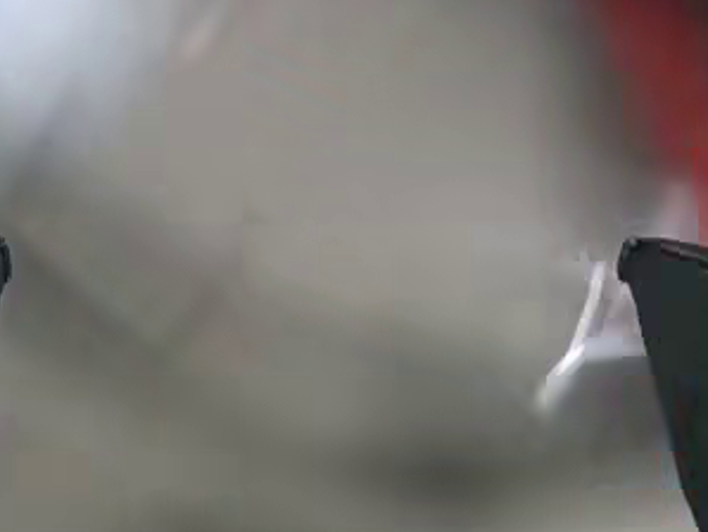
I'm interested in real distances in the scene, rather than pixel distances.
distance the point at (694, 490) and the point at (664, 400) I get 0.4 inches.
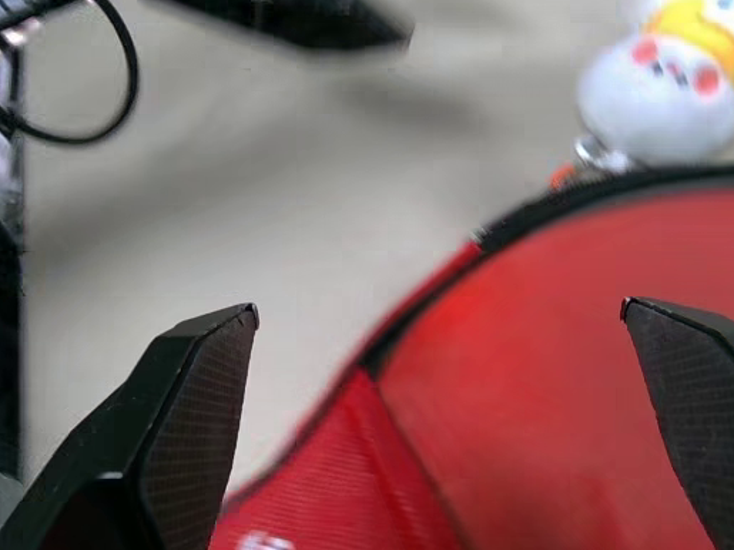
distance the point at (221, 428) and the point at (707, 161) I get 7.4 inches.
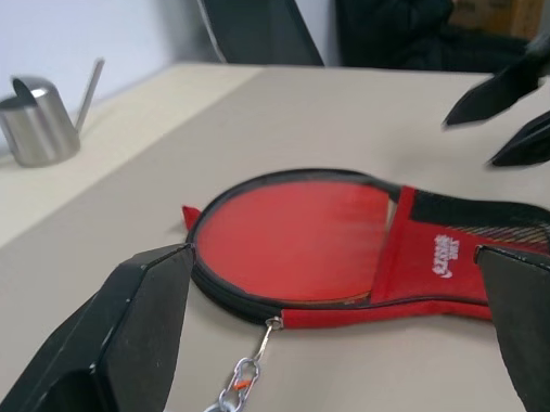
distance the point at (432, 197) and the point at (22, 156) I get 18.6 inches.
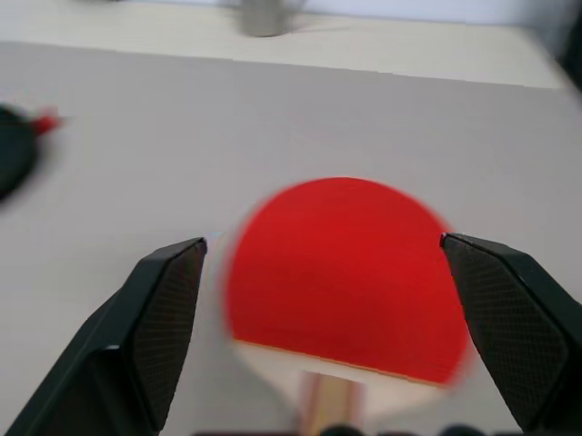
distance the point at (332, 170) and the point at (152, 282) I get 10.3 inches.
